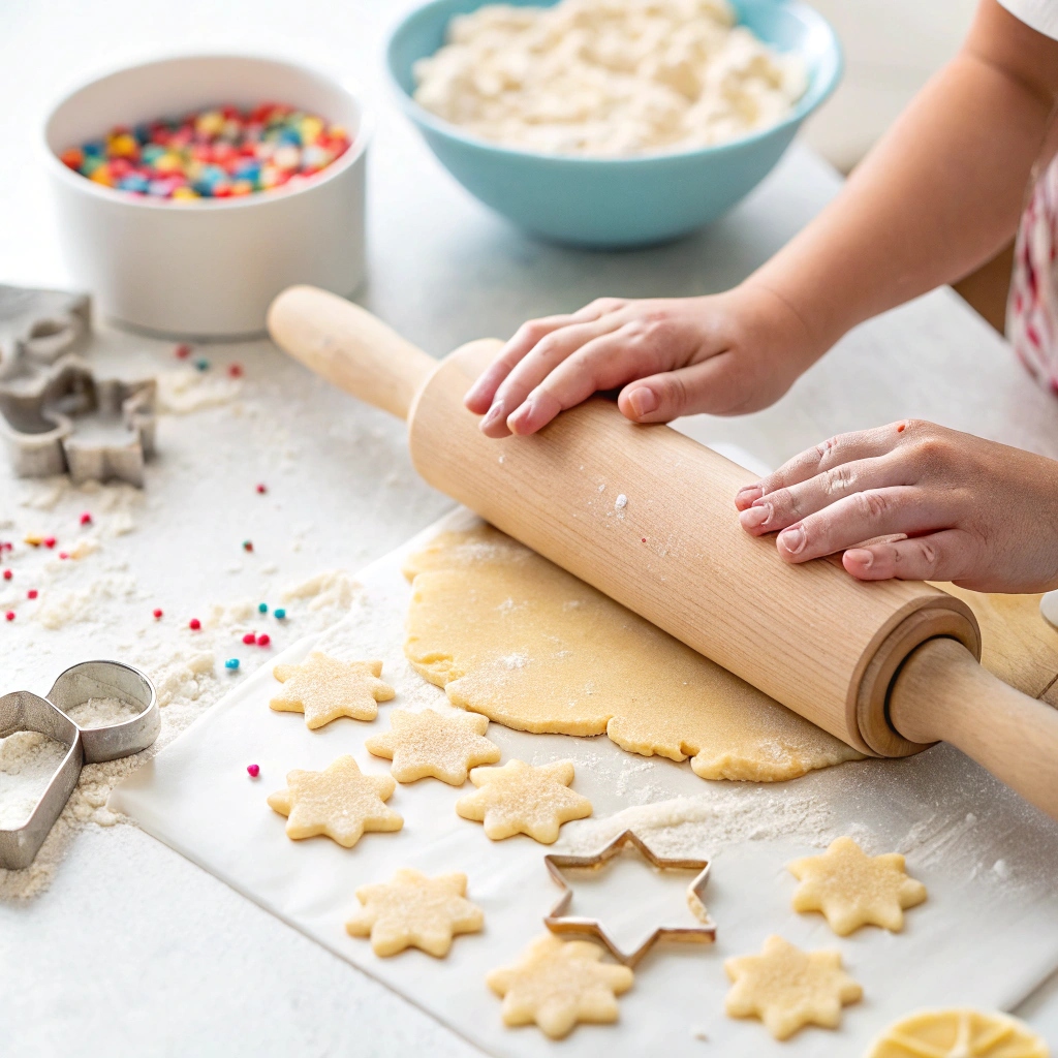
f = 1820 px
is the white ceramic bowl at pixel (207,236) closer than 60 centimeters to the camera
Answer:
no
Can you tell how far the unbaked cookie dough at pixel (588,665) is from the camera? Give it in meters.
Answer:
0.770 meters
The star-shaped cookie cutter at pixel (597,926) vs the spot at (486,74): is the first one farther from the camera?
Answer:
no
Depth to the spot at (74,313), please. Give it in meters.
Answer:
0.956 meters
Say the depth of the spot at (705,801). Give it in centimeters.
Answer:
72.0 centimeters
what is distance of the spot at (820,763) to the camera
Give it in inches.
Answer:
28.9 inches
